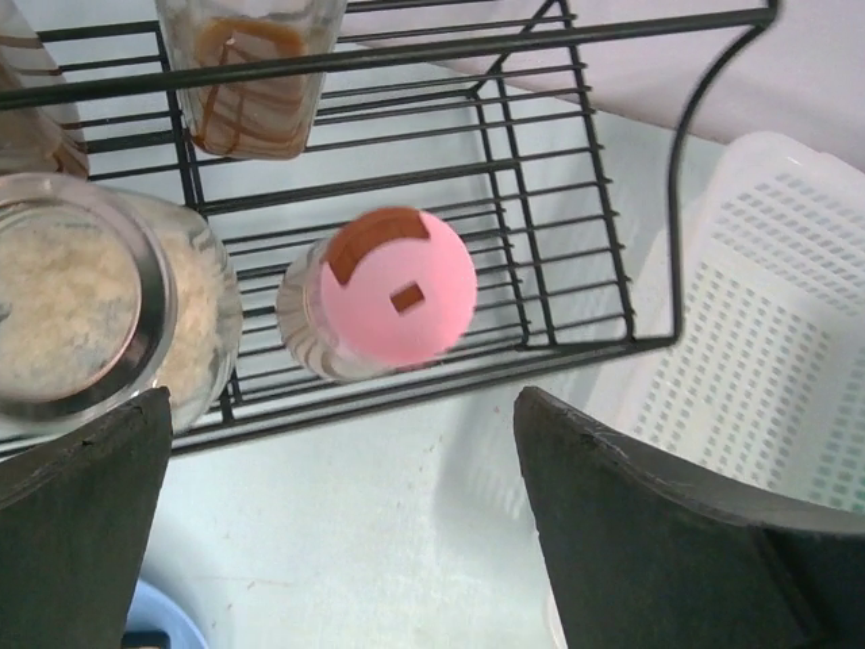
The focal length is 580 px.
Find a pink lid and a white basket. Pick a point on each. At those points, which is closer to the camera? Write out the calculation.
Pink lid: at (398, 277), depth ~ 16.6 cm
White basket: at (776, 399), depth ~ 47.0 cm
Comparison: 16.6 < 47.0
Closer to the camera: pink lid
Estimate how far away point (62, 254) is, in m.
0.23
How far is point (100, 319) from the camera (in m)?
0.24
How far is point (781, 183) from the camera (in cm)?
38.7
